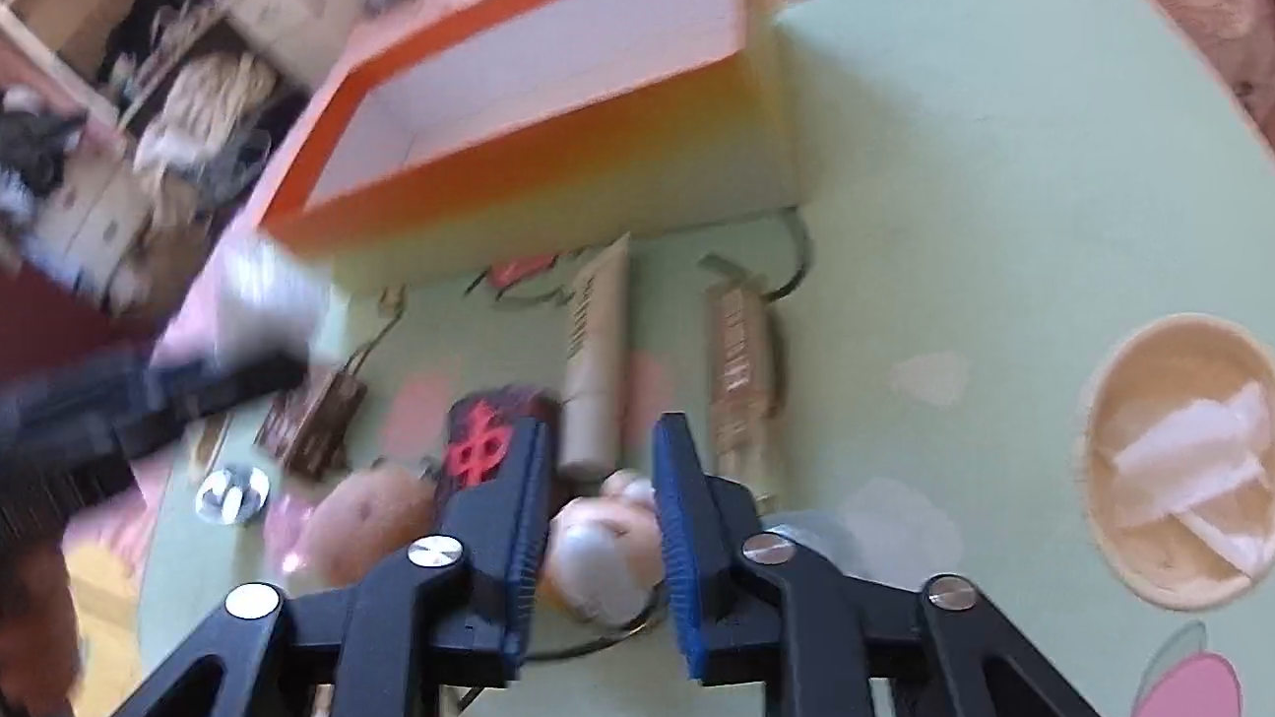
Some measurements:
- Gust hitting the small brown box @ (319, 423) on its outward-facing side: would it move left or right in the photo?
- right
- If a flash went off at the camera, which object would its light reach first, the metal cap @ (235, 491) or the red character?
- the red character
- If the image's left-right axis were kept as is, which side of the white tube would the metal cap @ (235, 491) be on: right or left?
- left
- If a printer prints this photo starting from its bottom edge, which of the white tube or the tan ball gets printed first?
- the tan ball
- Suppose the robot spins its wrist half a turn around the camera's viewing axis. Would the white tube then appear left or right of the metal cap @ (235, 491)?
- left
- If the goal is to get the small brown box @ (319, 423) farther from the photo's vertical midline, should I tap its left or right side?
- right
